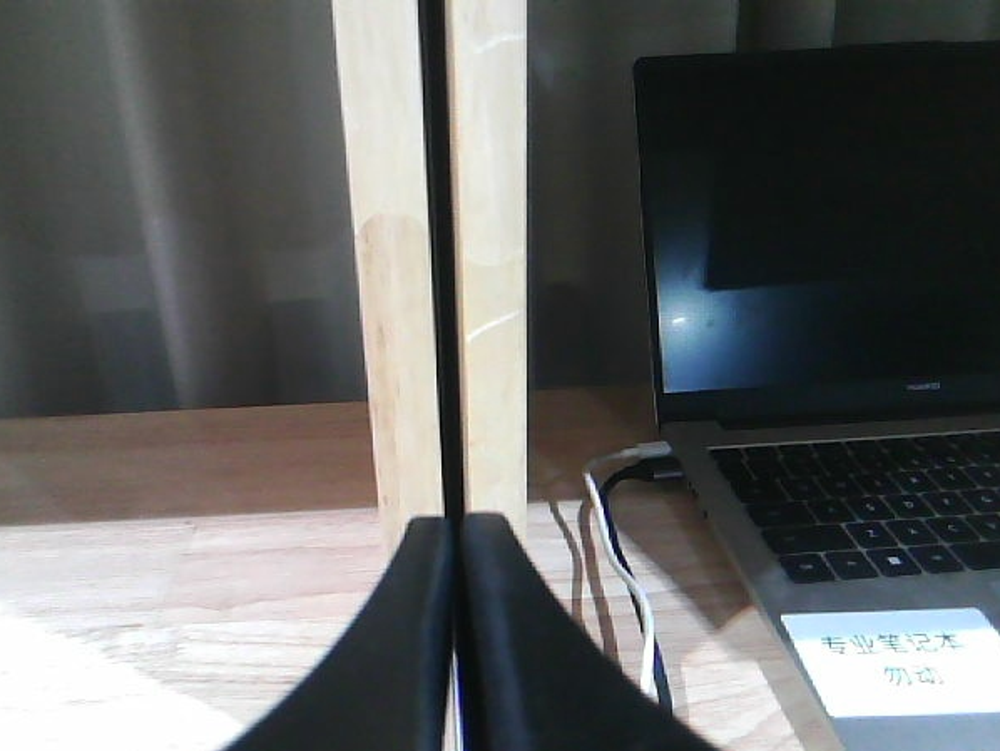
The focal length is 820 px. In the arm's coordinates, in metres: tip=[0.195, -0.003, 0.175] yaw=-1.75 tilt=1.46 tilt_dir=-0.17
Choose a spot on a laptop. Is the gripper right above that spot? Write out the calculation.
Laptop: pixel (826, 335)
Where the gripper would land: below the image
Gap right in the image ≈ 0.207 m
Gap up in the image ≈ 0.323 m
Image right, in the arm's axes = (cos(yaw), sin(yaw)) = (cos(-1.75), sin(-1.75)) = (-0.178, -0.984)
Image up, in the arm's axes = (-sin(yaw), cos(yaw)) = (0.984, -0.178)
Move = gap right × image right + gap up × image up = 0.207 × (-0.178, -0.984) + 0.323 × (0.984, -0.178) = (0.281, -0.261) m
New position = tip + move = (0.195, -0.003) + (0.281, -0.261) = (0.476, -0.264) m
Length of the move = √(0.281² + (-0.261)²) = 0.384 m
Lined up (within 0.02 m)? 0.384 ≥ 0.02, so no
